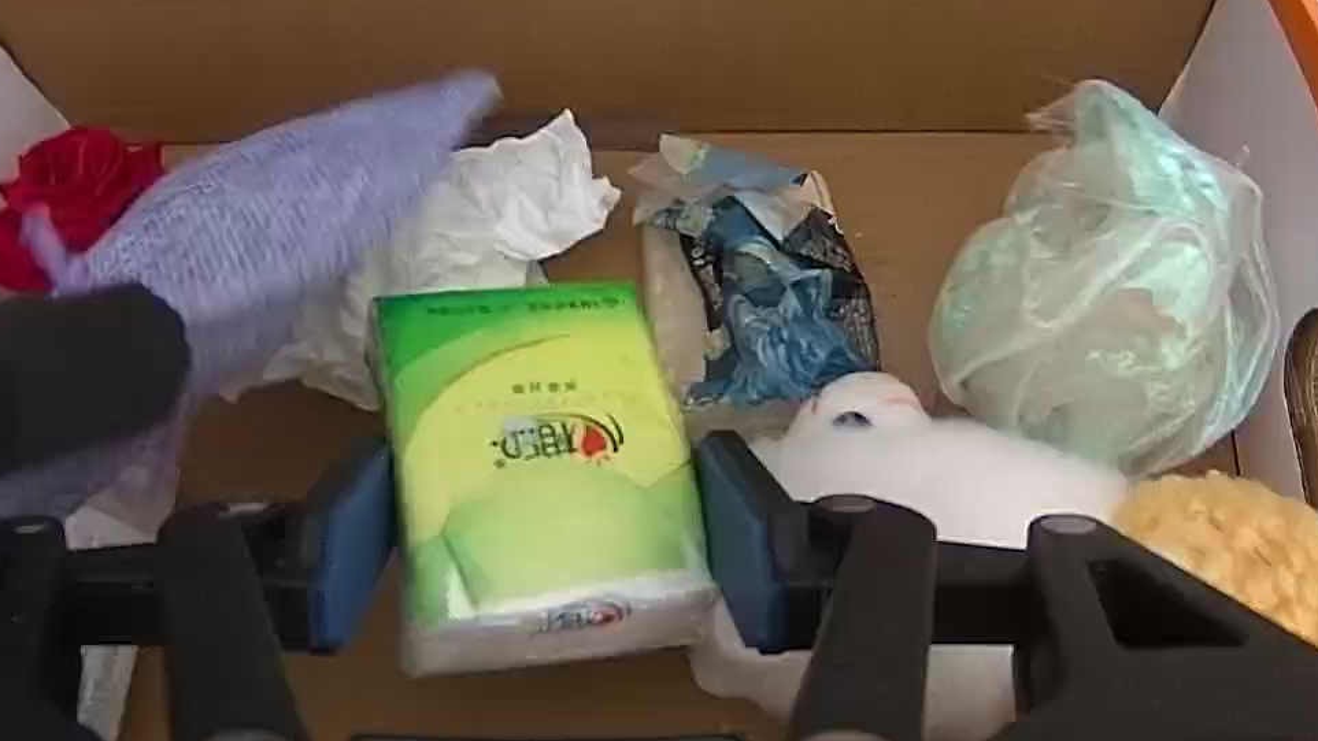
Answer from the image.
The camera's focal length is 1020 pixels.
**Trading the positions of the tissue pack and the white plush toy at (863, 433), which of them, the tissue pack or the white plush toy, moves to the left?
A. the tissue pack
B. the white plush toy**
B

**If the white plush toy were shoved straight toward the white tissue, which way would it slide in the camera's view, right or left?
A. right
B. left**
B

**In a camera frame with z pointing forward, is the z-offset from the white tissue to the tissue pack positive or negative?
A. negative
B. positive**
A

